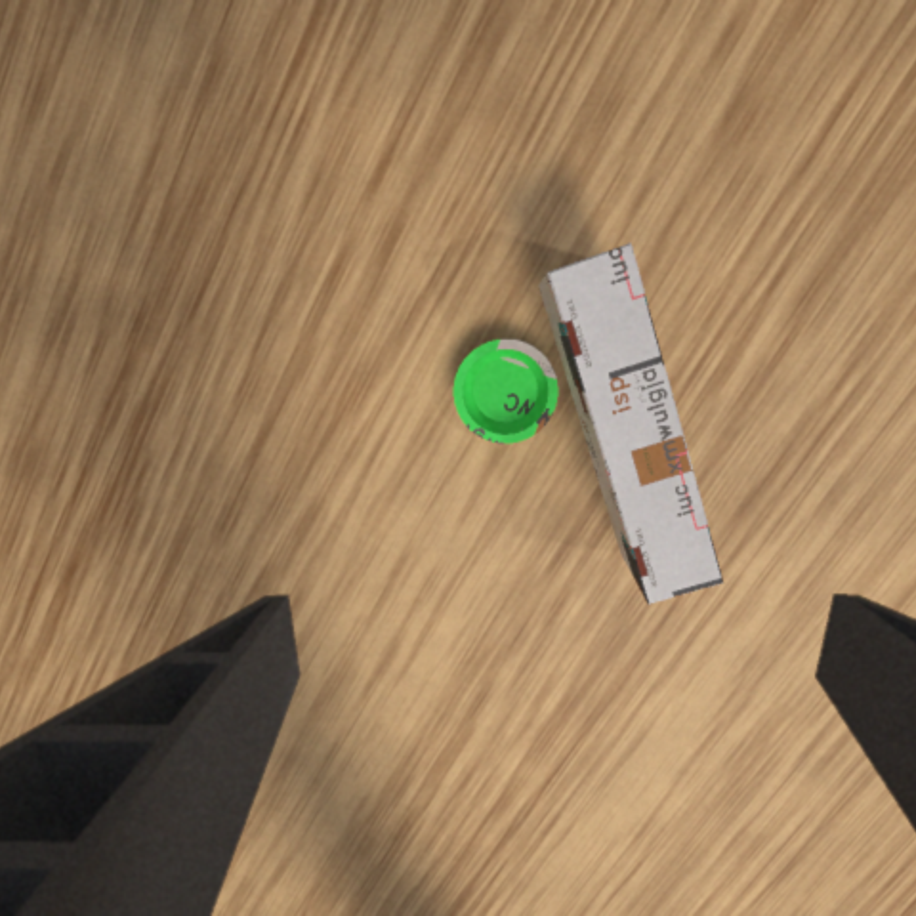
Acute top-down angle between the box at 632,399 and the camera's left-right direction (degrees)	71 deg
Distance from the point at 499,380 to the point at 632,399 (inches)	3.3 inches
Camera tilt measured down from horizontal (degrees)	77 deg
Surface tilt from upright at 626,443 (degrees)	90 deg
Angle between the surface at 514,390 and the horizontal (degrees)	0 deg
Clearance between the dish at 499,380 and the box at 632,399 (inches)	0.2 inches
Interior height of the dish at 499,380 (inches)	0.4 inches
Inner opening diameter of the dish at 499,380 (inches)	1.7 inches
